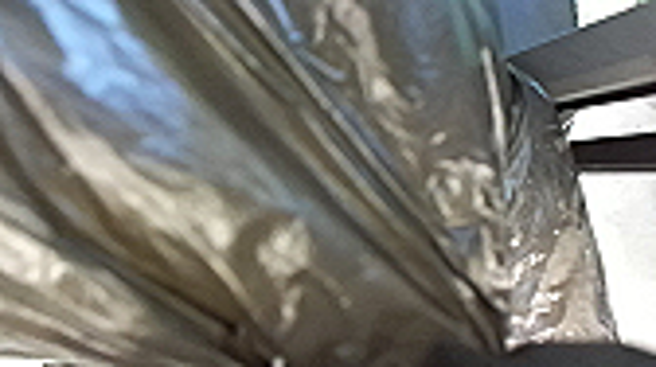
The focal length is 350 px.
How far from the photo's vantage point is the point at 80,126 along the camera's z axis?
8.4cm

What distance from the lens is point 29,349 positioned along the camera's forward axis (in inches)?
3.45

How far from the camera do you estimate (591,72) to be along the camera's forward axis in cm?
17.7

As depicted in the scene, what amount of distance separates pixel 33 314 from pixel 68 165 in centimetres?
3.6

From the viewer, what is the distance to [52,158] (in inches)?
3.28

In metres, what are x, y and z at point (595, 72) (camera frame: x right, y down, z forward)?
(0.134, -0.056, 0.177)

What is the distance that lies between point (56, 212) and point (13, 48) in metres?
0.038

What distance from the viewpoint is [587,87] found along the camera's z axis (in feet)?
0.594

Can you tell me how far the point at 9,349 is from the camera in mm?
87

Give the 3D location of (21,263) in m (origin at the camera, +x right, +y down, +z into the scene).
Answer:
(-0.071, 0.019, 0.082)

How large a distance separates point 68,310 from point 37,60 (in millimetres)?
59

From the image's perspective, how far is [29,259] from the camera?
0.271 feet

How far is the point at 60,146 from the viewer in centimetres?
8.3

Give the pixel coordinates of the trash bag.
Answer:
(322, 197)
